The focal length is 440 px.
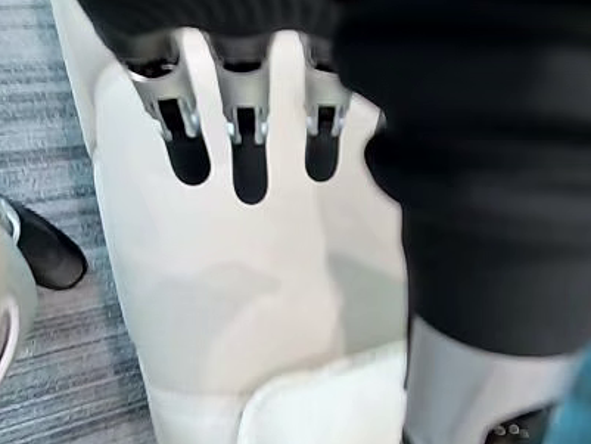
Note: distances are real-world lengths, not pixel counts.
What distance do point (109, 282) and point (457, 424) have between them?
57.9 cm

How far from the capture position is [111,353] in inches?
22.36

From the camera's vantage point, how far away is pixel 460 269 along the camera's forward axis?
0.062m

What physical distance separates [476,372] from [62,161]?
616mm

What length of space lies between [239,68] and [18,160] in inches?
21.11

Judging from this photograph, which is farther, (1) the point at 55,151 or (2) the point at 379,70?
(1) the point at 55,151

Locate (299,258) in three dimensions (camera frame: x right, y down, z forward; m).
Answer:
(0.003, 0.020, 0.241)

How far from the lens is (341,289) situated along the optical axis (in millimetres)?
246

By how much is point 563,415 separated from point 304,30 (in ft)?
0.698

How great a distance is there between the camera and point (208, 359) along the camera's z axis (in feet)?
0.790

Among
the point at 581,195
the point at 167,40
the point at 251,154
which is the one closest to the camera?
the point at 581,195

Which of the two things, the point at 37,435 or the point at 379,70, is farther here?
the point at 37,435

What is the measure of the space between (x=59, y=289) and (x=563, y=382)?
0.591m

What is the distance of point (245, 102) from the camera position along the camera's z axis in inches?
5.95

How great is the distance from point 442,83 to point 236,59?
90mm

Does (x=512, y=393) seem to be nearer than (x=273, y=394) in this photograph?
Yes

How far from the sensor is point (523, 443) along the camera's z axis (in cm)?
7.0

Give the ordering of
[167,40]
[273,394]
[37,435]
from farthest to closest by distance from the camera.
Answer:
[37,435] → [273,394] → [167,40]

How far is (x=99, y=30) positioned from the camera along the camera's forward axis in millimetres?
90

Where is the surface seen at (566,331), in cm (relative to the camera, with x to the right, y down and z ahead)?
(3.8, 1.5, 6.1)

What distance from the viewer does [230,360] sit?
23.7 cm

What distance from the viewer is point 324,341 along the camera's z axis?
0.794 feet

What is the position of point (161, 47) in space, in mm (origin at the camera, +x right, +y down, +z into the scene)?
(-32, -41, 111)
